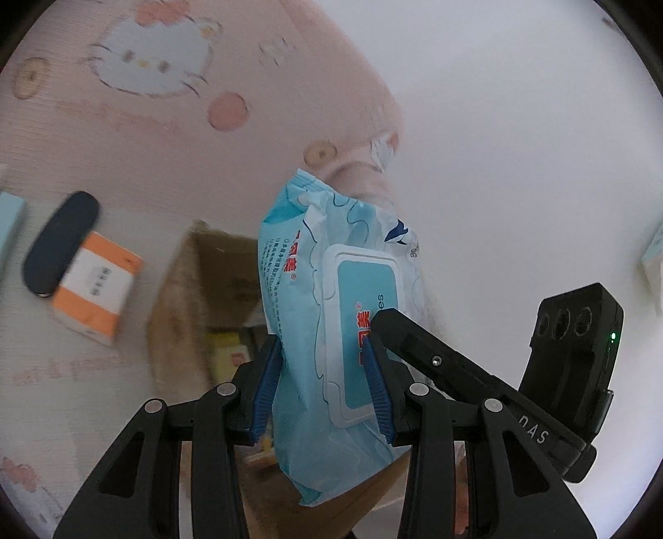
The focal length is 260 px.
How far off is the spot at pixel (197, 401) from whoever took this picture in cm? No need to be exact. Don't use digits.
Seven centimetres.
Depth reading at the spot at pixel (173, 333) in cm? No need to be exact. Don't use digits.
Fifteen centimetres.
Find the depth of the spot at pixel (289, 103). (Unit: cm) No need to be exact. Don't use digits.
Thirty-five centimetres.
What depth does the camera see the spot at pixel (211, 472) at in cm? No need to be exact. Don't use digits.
Four centimetres.
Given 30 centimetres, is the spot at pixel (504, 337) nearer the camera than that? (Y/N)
N.
